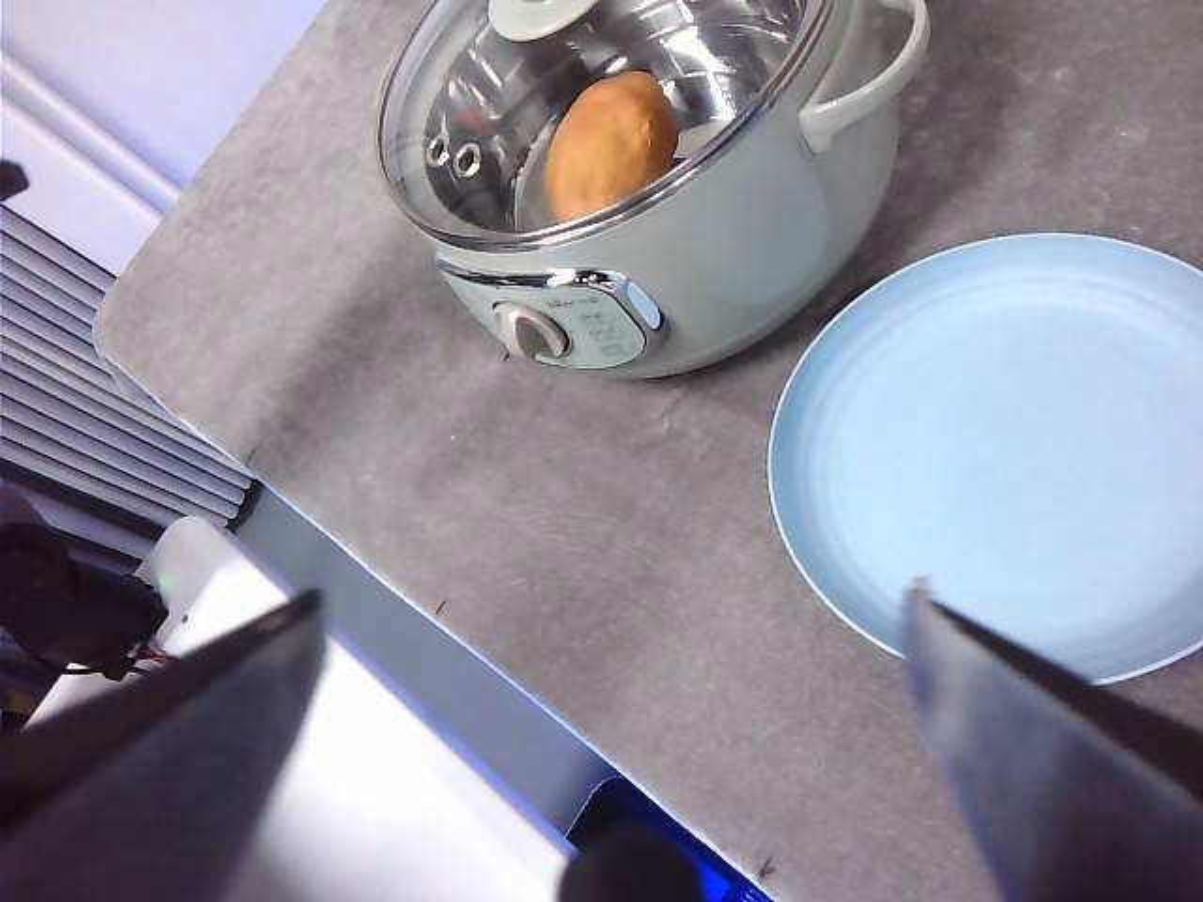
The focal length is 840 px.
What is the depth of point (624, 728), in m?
0.397
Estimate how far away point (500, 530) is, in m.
0.477
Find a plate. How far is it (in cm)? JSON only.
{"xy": [987, 431], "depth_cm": 37.4}
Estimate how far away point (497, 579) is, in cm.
46.4
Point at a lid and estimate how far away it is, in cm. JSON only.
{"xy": [478, 98], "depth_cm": 47.5}
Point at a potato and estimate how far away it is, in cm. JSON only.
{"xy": [615, 136], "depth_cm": 41.8}
